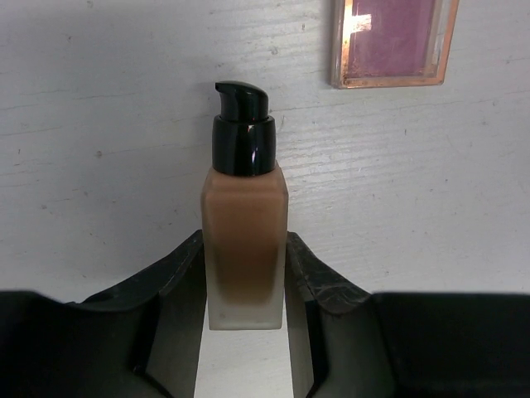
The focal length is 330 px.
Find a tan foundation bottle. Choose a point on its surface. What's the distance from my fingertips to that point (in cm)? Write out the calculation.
Where the fingertips would meet: pixel (247, 238), depth ≈ 14.9 cm
Tan foundation bottle: pixel (243, 201), depth ≈ 11.1 cm
Ahead = object depth - fingertip depth = 11.1 - 14.9 = -3.8 cm
Right of the fingertips ≈ 0.0 cm
Down from the fingertips ≈ -1.7 cm
Straight-line distance = √(ahead² + right² + down²) = √((-3.8)² + 0.0² + (-1.7)²) = 4.2 cm
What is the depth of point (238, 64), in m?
0.125
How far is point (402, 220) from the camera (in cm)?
16.8
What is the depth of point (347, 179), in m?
0.153
